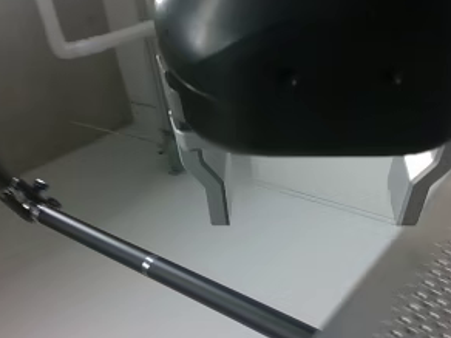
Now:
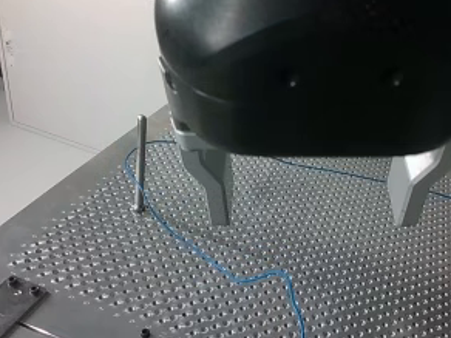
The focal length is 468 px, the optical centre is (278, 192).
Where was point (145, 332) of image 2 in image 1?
out of view
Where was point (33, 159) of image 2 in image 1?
[279, 217]
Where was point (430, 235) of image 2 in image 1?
out of view
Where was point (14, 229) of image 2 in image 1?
[353, 325]
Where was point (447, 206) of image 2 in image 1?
out of view
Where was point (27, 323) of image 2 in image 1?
out of view
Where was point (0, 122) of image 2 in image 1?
[246, 183]
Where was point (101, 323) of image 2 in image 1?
out of view
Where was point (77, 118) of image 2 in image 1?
[319, 172]
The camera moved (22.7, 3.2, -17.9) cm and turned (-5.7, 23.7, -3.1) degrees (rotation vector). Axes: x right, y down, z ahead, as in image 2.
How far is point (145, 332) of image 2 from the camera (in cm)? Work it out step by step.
In image 1: out of view, so can't triangulate
Depth by eye ≈ 53.9 cm
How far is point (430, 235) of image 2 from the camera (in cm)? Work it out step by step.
In image 1: out of view, so can't triangulate
Depth by eye ≈ 80.5 cm
